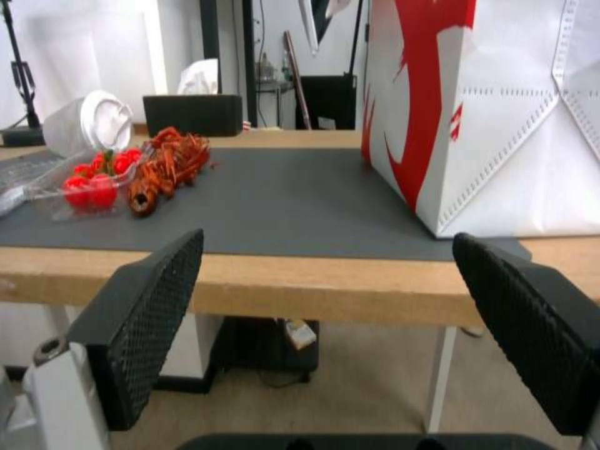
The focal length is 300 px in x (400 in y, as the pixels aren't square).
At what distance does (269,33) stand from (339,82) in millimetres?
699

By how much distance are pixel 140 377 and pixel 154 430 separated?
3.659 feet

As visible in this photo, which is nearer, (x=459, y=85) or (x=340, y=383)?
(x=459, y=85)

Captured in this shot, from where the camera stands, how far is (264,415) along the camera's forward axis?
1.029m

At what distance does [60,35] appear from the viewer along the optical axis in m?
0.830

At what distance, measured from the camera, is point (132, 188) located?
0.315 m

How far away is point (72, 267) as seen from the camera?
0.246 m

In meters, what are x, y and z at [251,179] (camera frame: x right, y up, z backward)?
(-0.070, 0.049, -0.437)

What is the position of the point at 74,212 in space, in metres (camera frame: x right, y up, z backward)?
(-0.241, 0.011, -0.321)

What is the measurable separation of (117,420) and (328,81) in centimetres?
277.8

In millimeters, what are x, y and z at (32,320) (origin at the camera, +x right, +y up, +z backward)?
(-970, -259, -1091)

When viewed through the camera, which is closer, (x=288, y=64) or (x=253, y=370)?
(x=253, y=370)

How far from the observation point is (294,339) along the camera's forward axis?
3.931 ft

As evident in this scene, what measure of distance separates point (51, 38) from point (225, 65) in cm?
50.7

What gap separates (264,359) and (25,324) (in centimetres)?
87.0

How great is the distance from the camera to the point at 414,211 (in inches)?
12.08

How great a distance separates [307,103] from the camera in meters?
2.837

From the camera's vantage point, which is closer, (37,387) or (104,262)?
(37,387)

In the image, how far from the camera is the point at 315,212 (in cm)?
32.7

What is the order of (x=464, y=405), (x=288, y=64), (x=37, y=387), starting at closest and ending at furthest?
(x=37, y=387) → (x=464, y=405) → (x=288, y=64)

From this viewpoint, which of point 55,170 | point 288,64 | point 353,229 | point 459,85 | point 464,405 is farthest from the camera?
point 288,64

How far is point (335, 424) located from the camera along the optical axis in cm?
100.7

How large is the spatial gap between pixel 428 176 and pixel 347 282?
117 millimetres
